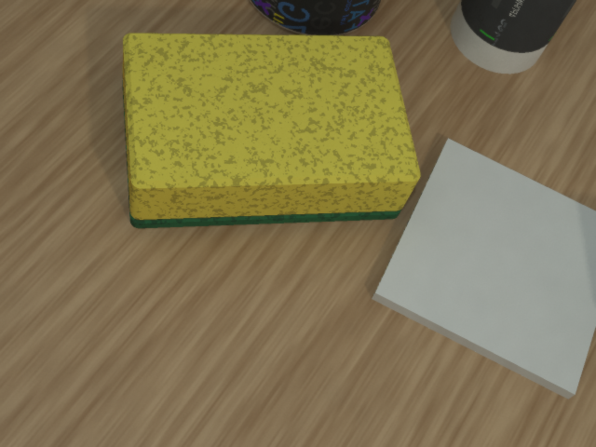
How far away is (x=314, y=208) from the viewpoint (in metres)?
0.331

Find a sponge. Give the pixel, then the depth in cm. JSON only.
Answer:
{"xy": [264, 129], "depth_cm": 32.0}

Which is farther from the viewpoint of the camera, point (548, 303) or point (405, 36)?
point (405, 36)

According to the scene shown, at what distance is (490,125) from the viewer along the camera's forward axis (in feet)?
1.257

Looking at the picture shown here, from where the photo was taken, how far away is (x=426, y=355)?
1.063 feet

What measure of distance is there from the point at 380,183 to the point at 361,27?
0.348ft

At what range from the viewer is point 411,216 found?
346mm

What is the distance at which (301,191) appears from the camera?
1.045ft

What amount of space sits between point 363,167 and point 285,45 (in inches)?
2.41

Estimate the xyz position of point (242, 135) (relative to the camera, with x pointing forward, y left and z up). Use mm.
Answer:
(317, 20, 32)

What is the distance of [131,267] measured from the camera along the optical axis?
32.0 cm

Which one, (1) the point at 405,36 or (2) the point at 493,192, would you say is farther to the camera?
(1) the point at 405,36

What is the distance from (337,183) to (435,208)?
0.053 m

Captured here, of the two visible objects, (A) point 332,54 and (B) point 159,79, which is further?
(A) point 332,54

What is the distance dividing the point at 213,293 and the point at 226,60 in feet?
0.292

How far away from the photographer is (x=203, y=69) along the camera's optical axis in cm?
32.9

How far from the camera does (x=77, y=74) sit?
0.356 m

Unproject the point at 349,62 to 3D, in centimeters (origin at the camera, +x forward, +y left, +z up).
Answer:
(34.3, -2.0, 6.3)
